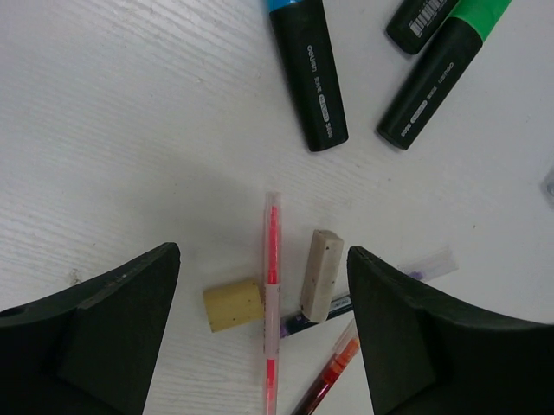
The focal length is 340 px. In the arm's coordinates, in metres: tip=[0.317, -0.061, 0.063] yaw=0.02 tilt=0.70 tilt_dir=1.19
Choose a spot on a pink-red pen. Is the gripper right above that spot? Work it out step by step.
Pink-red pen: at (272, 261)
Where the gripper would land: (237, 222)
Offset right in the image ≈ 0.018 m
Offset up in the image ≈ -0.022 m
Image right, in the arm's axes = (cos(yaw), sin(yaw)) = (cos(0.02), sin(0.02)) = (1.000, 0.020)
Image up, in the arm's axes = (-sin(yaw), cos(yaw)) = (-0.020, 1.000)
Move = offset right × image right + offset up × image up = 0.018 × (1.000, 0.020) + (-0.022) × (-0.020, 1.000) = (0.018, -0.022) m
Target = tip + move = (0.317, -0.061) + (0.018, -0.022) = (0.335, -0.083) m
Length of the move = √(0.018² + (-0.022)²) = 0.028 m
Lined up (within 0.02 m)? 0.028 ≥ 0.02, so no
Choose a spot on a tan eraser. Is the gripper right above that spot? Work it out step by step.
Tan eraser: at (325, 251)
Where the gripper would land: (237, 222)
Offset right in the image ≈ 0.048 m
Offset up in the image ≈ -0.016 m
Image right, in the arm's axes = (cos(yaw), sin(yaw)) = (cos(0.02), sin(0.02)) = (1.000, 0.020)
Image up, in the arm's axes = (-sin(yaw), cos(yaw)) = (-0.020, 1.000)
Move = offset right × image right + offset up × image up = 0.048 × (1.000, 0.020) + (-0.016) × (-0.020, 1.000) = (0.048, -0.015) m
Target = tip + move = (0.317, -0.061) + (0.048, -0.015) = (0.365, -0.076) m
Length of the move = √(0.048² + (-0.015)²) = 0.050 m
Lined up (within 0.02 m)? 0.050 ≥ 0.02, so no
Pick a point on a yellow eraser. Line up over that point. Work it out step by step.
Yellow eraser: at (234, 304)
Where the gripper would land: (237, 222)
Offset right in the image ≈ -0.006 m
Offset up in the image ≈ -0.046 m
Image right, in the arm's axes = (cos(yaw), sin(yaw)) = (cos(0.02), sin(0.02)) = (1.000, 0.020)
Image up, in the arm's axes = (-sin(yaw), cos(yaw)) = (-0.020, 1.000)
Move = offset right × image right + offset up × image up = -0.006 × (1.000, 0.020) + (-0.046) × (-0.020, 1.000) = (-0.005, -0.046) m
Target = tip + move = (0.317, -0.061) + (-0.005, -0.046) = (0.312, -0.107) m
Length of the move = √((-0.005)² + (-0.046)²) = 0.046 m
Already lined up (within 0.02 m)? 0.046 ≥ 0.02, so no
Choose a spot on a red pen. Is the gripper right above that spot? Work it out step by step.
Red pen: at (347, 346)
Where the gripper would land: (237, 222)
Offset right in the image ≈ 0.076 m
Offset up in the image ≈ -0.097 m
Image right, in the arm's axes = (cos(yaw), sin(yaw)) = (cos(0.02), sin(0.02)) = (1.000, 0.020)
Image up, in the arm's axes = (-sin(yaw), cos(yaw)) = (-0.020, 1.000)
Move = offset right × image right + offset up × image up = 0.076 × (1.000, 0.020) + (-0.097) × (-0.020, 1.000) = (0.078, -0.095) m
Target = tip + move = (0.317, -0.061) + (0.078, -0.095) = (0.395, -0.156) m
Length of the move = √(0.078² + (-0.095)²) = 0.123 m
Lined up (within 0.02 m)? 0.123 ≥ 0.02, so no
